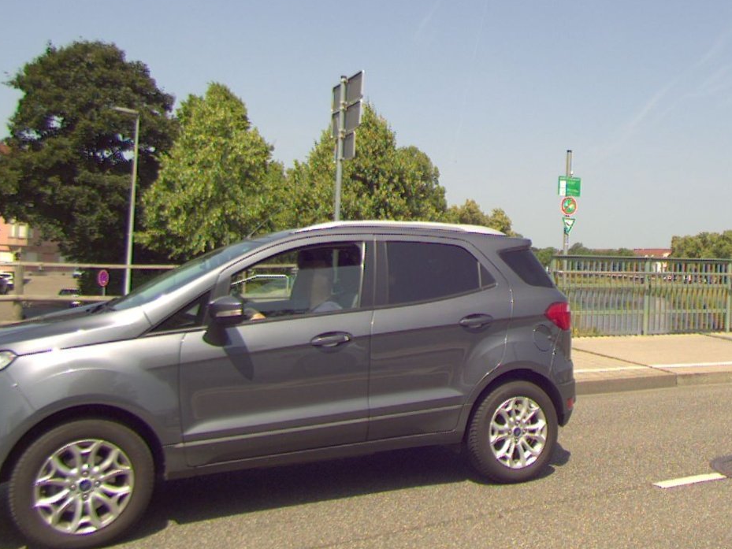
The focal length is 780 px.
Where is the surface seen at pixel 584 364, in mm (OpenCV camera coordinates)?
(1572, 623, 5465)

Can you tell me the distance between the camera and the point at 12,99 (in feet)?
138

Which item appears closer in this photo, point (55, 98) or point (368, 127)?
point (368, 127)

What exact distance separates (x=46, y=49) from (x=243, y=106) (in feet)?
73.5

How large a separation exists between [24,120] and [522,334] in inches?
1639

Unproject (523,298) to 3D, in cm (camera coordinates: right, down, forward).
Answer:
(104, 16, 505)

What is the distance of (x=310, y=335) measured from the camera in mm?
4543

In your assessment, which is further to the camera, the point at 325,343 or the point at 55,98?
the point at 55,98

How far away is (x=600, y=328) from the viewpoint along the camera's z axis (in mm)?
5203

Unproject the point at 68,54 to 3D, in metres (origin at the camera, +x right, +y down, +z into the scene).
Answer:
(-14.37, -10.42, 40.07)

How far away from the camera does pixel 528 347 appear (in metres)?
5.04

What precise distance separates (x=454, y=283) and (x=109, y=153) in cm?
4055

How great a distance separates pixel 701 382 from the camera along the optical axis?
8.75 meters

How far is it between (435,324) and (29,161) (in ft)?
124

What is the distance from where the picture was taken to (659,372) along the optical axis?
8.89 m

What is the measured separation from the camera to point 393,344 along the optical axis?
4681 millimetres

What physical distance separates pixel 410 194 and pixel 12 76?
20757 mm

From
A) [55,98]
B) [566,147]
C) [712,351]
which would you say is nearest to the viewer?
[712,351]

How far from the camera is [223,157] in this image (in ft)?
69.1

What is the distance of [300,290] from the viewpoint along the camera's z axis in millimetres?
4594

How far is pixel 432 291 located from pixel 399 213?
27.4m

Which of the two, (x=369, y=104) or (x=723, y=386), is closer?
(x=723, y=386)

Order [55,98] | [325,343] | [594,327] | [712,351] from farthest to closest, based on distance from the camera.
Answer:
[55,98] > [712,351] > [594,327] > [325,343]
